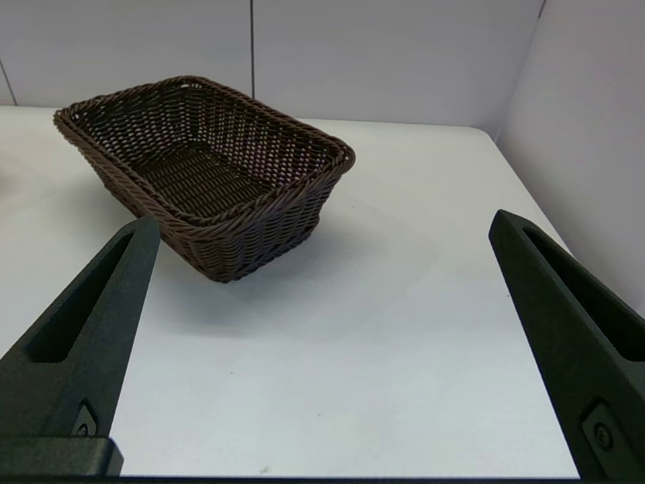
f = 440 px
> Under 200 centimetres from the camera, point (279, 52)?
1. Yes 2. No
1
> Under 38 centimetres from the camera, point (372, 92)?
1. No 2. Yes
1
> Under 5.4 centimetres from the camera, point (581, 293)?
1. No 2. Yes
1
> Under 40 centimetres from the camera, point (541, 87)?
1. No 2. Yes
1
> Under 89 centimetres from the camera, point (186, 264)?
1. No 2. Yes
2
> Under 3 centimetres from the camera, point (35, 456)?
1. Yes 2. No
2
